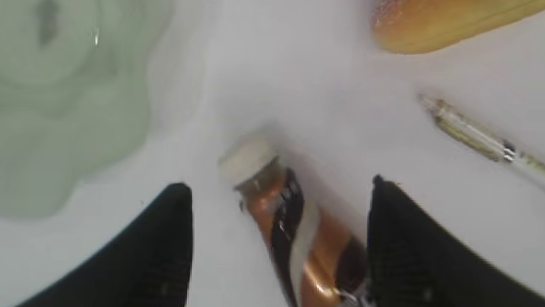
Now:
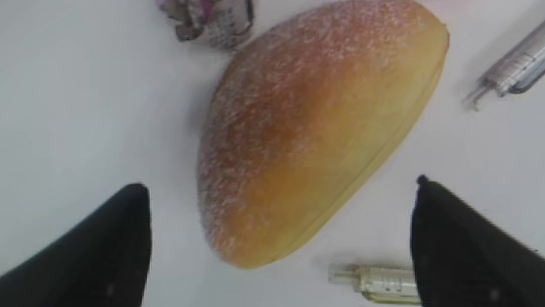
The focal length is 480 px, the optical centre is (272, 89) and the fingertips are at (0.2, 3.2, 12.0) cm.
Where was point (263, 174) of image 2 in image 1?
out of view
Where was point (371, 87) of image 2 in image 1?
out of view
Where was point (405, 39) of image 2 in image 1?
out of view
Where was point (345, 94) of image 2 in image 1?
out of view
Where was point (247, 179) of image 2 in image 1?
out of view
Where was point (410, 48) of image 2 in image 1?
out of view
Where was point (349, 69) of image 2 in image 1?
out of view
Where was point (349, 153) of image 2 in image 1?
out of view
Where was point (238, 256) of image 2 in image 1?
[394, 28]
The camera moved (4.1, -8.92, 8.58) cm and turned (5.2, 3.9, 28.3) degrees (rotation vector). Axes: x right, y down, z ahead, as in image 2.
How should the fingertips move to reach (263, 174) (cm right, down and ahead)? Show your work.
Same point in image 1: out of view, so can't triangulate
Depth by eye ~ 15.2 cm
Right of the camera = (x - centre x) * depth / focal length = (263 - 272) * 15.2 / 480 = -0.3 cm
Down from the camera = (y - centre y) * depth / focal length = (174 - 89) * 15.2 / 480 = 2.7 cm
Offset = (right, down, depth) - fingertips = (-0.3, 2.7, 15.2) - (0.2, 3.2, 12.0) = (-0.5, -0.5, 3.2) cm
Between the fingers? no
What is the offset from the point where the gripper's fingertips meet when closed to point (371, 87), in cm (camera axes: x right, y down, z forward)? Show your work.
Same point in image 1: out of view, so can't triangulate
Depth by eye ~ 15.0 cm
Right of the camera = (x - centre x) * depth / focal length = (371 - 272) * 15.0 / 480 = 3.1 cm
Down from the camera = (y - centre y) * depth / focal length = (87 - 89) * 15.0 / 480 = -0.1 cm
Offset = (right, down, depth) - fingertips = (3.1, -0.1, 15.0) - (0.2, 3.2, 12.0) = (2.9, -3.3, 3.0) cm
Between the fingers? no
